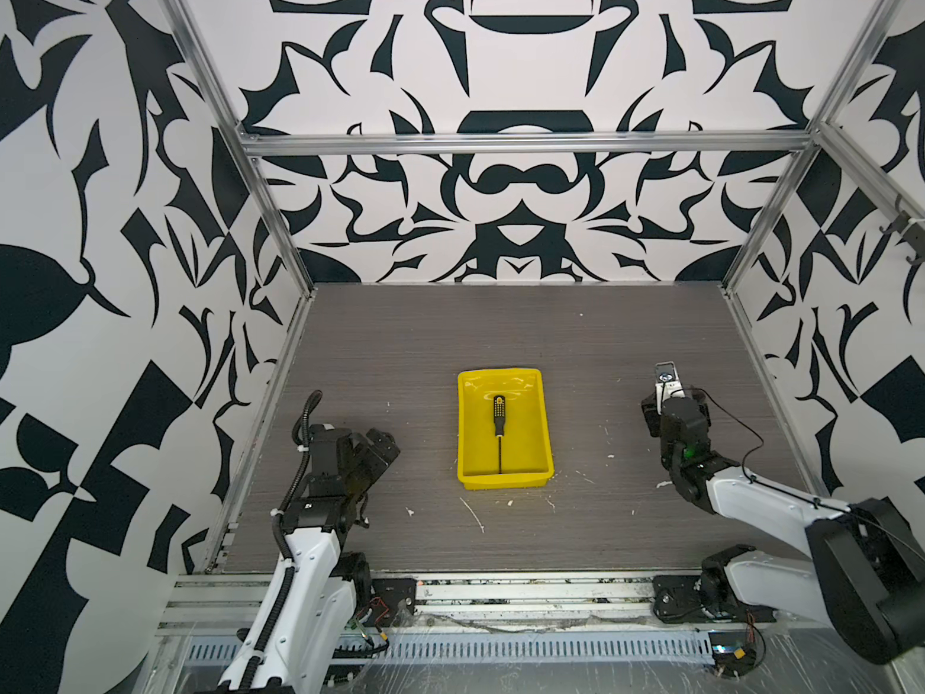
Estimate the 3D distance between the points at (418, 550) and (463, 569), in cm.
8.8
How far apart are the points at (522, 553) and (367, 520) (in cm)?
29.5
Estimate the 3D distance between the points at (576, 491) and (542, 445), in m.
0.115
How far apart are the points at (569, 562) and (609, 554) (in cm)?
7.5
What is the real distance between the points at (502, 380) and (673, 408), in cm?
42.6
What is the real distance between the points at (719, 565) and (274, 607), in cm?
59.4
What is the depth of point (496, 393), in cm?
101.6
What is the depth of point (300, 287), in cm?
125.2
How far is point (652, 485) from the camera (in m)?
0.885
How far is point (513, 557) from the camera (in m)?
0.803
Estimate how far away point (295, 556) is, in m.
0.534
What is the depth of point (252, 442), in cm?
99.8
